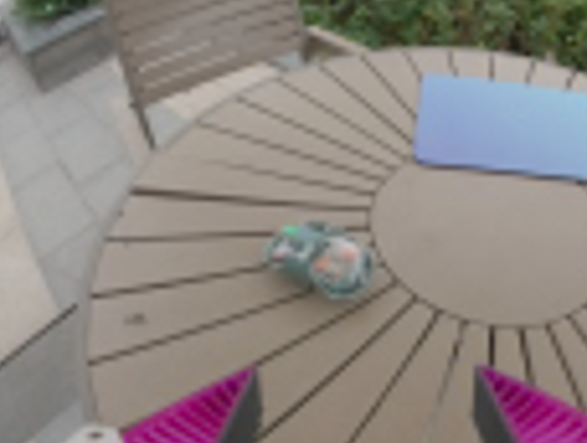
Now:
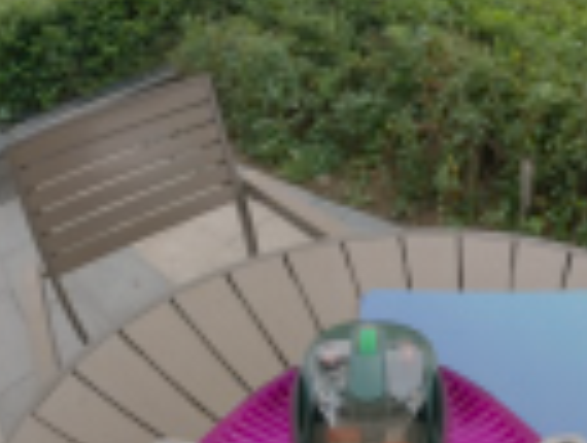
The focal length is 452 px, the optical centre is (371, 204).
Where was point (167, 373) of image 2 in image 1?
[281, 115]
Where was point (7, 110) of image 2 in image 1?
[53, 5]
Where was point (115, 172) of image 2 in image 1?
[201, 20]
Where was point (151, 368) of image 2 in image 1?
[268, 114]
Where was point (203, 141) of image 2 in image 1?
out of view
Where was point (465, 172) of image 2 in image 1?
hidden
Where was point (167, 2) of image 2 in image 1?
out of view
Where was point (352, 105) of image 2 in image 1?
out of view
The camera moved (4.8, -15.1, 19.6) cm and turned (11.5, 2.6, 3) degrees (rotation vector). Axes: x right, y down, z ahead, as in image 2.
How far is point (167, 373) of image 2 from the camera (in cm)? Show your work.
Match in image 1: (281, 115)
Lens distortion: too large to triangulate
Depth by eye ≈ 37.1 cm
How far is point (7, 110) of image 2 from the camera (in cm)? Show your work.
Match in image 1: (53, 5)
Lens distortion: too large to triangulate
Depth by eye ≈ 222.5 cm
